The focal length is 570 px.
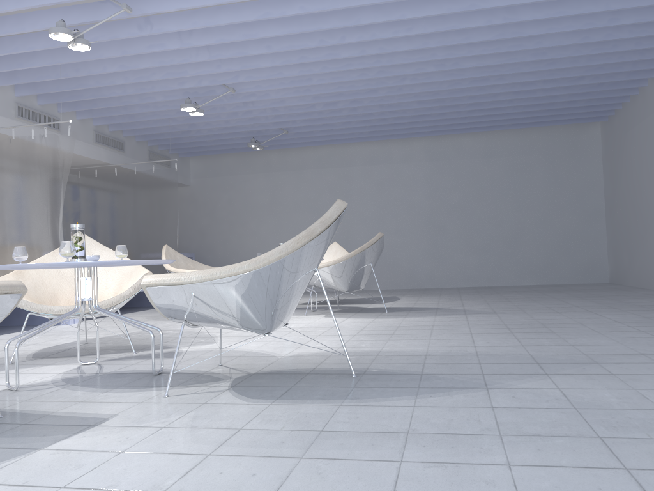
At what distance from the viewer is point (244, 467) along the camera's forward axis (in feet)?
4.50

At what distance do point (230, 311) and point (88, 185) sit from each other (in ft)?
21.6

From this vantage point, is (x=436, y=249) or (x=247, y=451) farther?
(x=436, y=249)

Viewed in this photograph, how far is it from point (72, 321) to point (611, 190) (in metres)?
7.55

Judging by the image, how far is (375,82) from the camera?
6432 mm

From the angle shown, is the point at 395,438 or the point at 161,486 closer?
the point at 161,486

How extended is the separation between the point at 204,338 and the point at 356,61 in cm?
333

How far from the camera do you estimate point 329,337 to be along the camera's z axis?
12.1ft

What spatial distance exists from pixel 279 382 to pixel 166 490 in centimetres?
111

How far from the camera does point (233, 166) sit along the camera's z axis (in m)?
10.2

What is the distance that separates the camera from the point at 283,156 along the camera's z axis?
10.0 m

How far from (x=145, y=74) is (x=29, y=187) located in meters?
1.63

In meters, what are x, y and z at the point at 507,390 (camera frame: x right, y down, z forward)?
(0.65, 0.52, 2.05)

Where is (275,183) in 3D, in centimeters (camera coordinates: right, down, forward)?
(-91, -109, 1006)

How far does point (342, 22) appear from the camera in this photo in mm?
4732

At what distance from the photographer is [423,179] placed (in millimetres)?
9511

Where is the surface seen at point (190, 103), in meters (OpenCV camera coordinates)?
(-1.49, -1.54, 6.16)

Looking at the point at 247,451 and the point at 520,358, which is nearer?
the point at 247,451

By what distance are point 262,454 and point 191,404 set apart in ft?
2.16

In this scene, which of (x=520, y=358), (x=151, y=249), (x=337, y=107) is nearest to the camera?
(x=520, y=358)

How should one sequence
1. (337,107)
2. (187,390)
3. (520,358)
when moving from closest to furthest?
(187,390) → (520,358) → (337,107)

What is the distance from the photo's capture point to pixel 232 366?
277cm

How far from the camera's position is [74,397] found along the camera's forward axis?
2.22 meters
